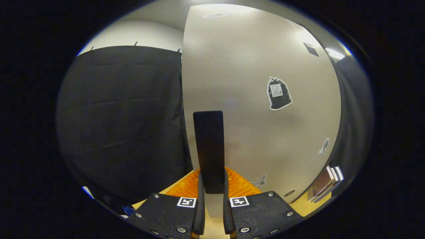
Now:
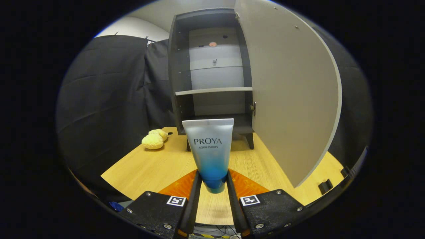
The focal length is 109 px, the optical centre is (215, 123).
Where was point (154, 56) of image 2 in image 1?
hidden
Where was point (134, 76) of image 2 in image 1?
[168, 102]
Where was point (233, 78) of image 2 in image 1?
hidden
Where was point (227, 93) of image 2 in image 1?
hidden
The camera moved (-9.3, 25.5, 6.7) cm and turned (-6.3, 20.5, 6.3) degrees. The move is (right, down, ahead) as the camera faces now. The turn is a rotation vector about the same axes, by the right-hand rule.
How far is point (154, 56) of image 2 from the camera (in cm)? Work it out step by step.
In image 1: hidden, so can't triangulate
Estimated depth ≈ 86.3 cm
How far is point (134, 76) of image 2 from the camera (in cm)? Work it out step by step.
In image 1: (168, 102)
Lens distortion: too large to triangulate
Estimated depth ≈ 79.0 cm
